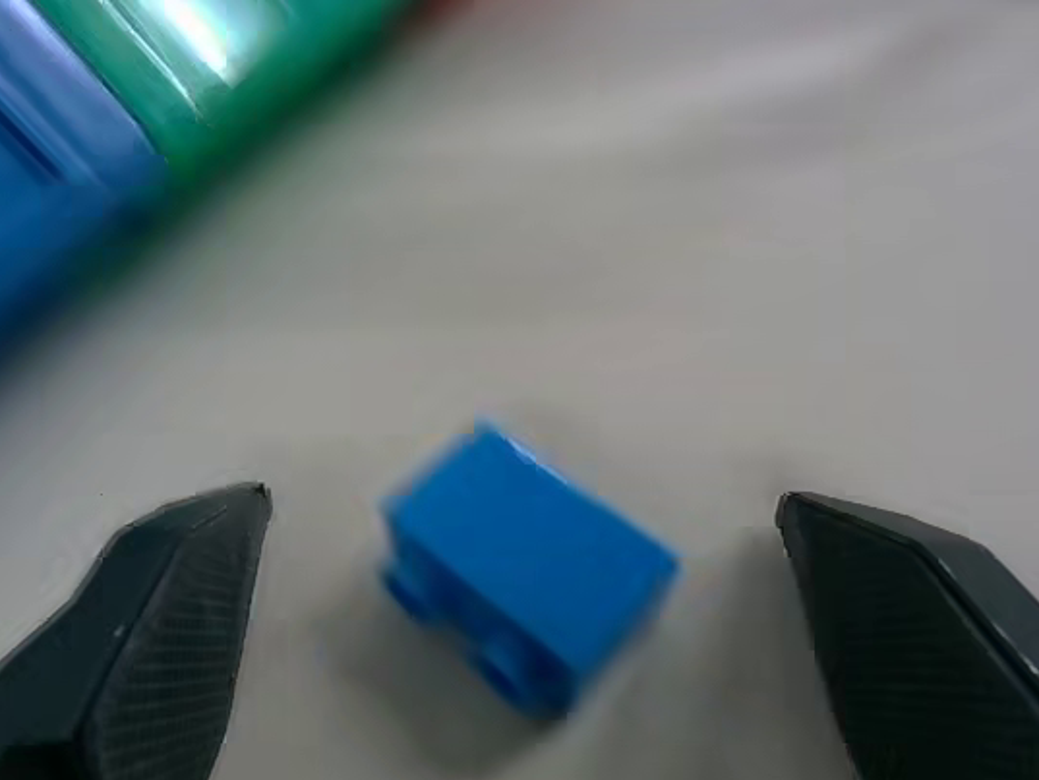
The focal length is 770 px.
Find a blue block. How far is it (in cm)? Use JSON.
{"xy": [521, 566], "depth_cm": 9.7}
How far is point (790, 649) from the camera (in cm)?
10.4
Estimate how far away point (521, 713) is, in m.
0.102
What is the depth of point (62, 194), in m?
0.127
